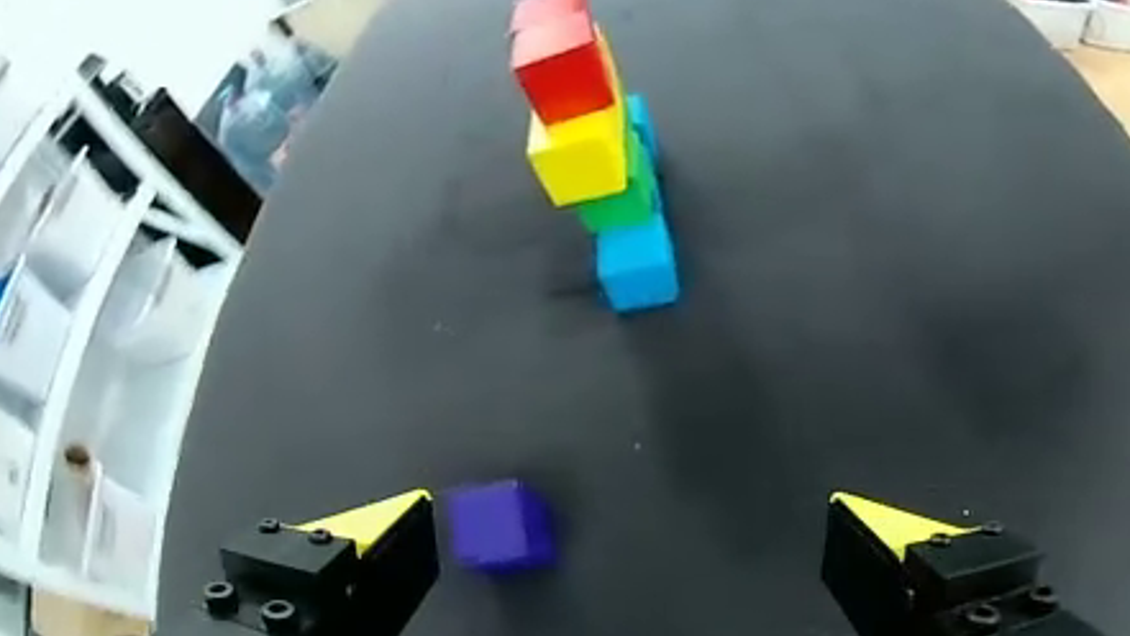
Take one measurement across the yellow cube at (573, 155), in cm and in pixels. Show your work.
Physical size ~ 3.6 cm
Edge pixels: (532, 164), (625, 145)
Apparent size = sqrt((625 - 532)**2 + (164 - 145)**2) = 95 px
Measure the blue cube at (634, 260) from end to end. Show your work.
Physical size ~ 3.7 cm
Edge pixels: (629, 227), (643, 308)
Apparent size = sqrt((643 - 629)**2 + (308 - 227)**2) = 82 px
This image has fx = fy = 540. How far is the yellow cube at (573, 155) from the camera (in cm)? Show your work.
Depth = focal length * physical size / apparent size = 540 * 3.6 / 95 = 20.5 cm
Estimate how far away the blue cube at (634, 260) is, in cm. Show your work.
Depth = focal length * physical size / apparent size = 540 * 3.7 / 82 = 24.4 cm
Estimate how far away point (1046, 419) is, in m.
0.174
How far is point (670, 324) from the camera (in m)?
0.243
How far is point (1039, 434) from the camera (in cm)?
17.2
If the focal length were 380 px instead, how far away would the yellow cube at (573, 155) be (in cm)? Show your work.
Depth = focal length * physical size / apparent size = 380 * 3.6 / 95 = 14.4 cm
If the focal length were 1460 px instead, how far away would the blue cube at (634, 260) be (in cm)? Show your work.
Depth = focal length * physical size / apparent size = 1460 * 3.7 / 82 = 65.9 cm
